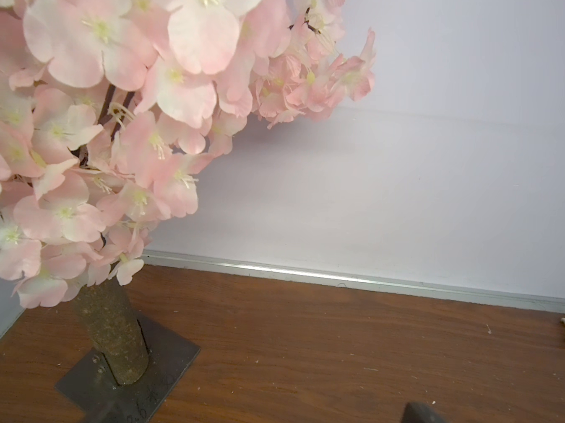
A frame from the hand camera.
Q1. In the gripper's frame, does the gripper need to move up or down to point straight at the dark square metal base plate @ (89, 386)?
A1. Down.

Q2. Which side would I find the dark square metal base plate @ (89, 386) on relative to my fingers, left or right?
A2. Left.

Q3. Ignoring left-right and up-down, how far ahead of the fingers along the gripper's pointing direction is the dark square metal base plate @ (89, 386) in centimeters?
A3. Approx. 19.1 cm.

